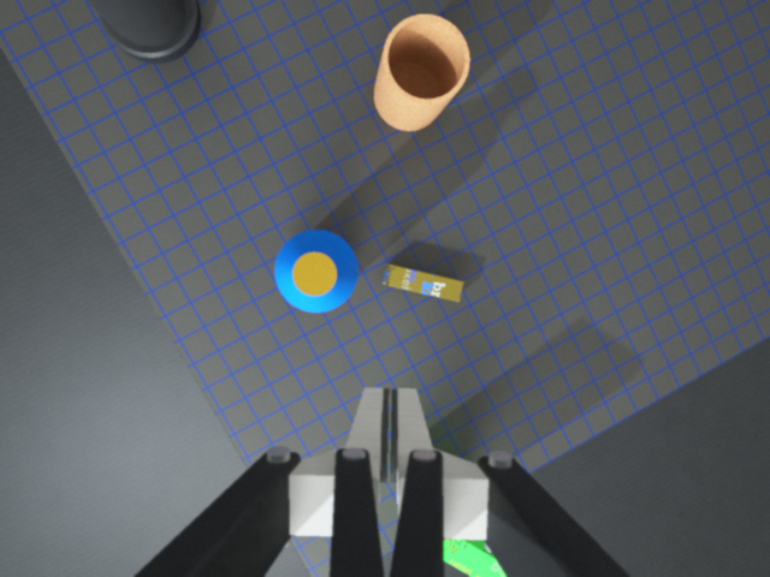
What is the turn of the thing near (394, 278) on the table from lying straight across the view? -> Around 13 degrees
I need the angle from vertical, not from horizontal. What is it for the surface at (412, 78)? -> Around 90 degrees
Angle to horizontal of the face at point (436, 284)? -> Around 0 degrees
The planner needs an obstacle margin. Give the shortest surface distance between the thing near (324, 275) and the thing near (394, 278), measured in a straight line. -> Around 3.5 cm
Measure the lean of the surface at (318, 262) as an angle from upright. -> Around 90 degrees
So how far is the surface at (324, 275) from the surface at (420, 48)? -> Around 27.5 cm
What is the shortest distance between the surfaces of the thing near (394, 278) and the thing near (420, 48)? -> Around 13.8 cm
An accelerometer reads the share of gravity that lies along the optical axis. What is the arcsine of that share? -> Around 83 degrees
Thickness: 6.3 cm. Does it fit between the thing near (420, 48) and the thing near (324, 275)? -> Yes
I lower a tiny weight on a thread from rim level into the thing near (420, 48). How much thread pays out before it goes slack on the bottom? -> Around 10.1 cm
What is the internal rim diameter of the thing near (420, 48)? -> Around 6.5 cm
